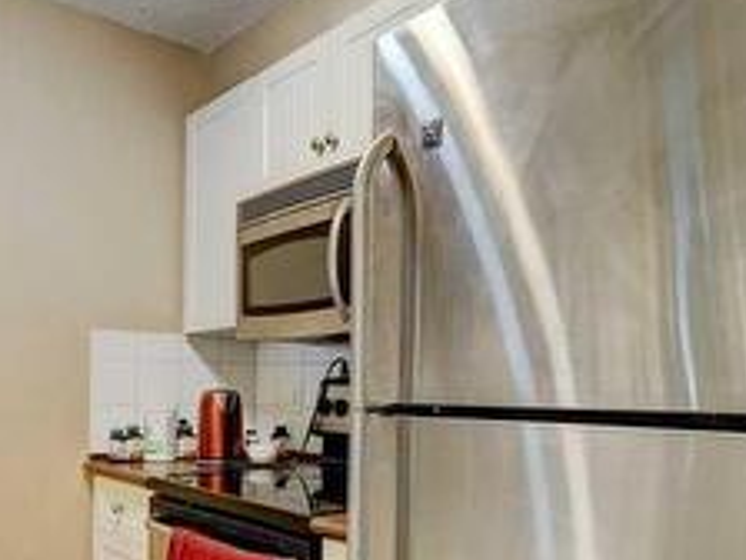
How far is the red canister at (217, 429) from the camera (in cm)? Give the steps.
Edge pixels: (220, 388), (220, 462)
Actual span ≈ 23.6 cm
Span in pixels = 462 - 388 = 74 px
Focal length ≈ 740 px
Distance from the camera = focal length × actual span / span in pixels = 740 × 23.6 / 74 = 236.0 cm
